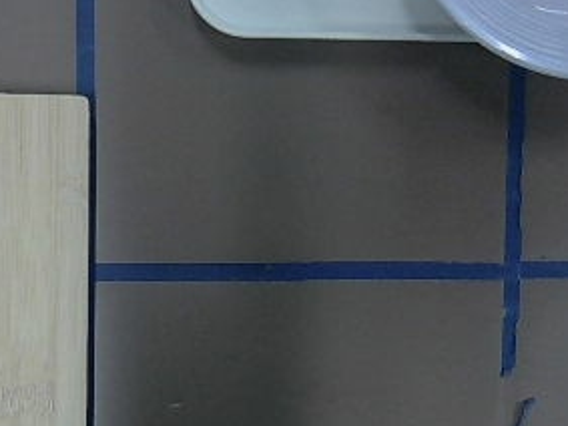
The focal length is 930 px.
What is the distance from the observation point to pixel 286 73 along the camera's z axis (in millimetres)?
523

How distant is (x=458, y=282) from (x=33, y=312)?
239mm

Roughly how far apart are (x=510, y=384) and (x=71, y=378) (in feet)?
0.82

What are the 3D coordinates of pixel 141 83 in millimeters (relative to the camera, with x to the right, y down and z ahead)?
(-78, -71, 506)

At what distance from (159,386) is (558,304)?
232 mm

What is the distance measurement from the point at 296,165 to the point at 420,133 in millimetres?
73

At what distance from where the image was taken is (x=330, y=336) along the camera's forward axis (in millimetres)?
526

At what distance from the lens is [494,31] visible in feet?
1.70

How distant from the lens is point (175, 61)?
0.51 meters

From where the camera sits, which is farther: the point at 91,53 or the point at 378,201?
the point at 378,201

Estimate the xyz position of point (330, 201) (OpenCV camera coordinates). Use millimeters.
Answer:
(25, -6, 527)

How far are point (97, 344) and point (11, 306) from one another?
0.05 meters

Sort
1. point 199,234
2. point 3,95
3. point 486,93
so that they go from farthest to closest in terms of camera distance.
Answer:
point 486,93, point 199,234, point 3,95

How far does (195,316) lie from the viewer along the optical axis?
0.51 m

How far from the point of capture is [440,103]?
0.54 meters

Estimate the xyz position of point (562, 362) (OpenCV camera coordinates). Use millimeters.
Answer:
(158, 86, 553)

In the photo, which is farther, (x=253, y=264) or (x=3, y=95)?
(x=253, y=264)

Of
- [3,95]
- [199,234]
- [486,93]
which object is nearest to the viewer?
[3,95]

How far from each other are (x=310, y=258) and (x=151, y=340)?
100 millimetres

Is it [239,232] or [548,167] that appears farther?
[548,167]

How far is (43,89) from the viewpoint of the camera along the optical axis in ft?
1.62

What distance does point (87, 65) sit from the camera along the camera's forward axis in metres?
0.50

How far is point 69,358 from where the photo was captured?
19.02 inches
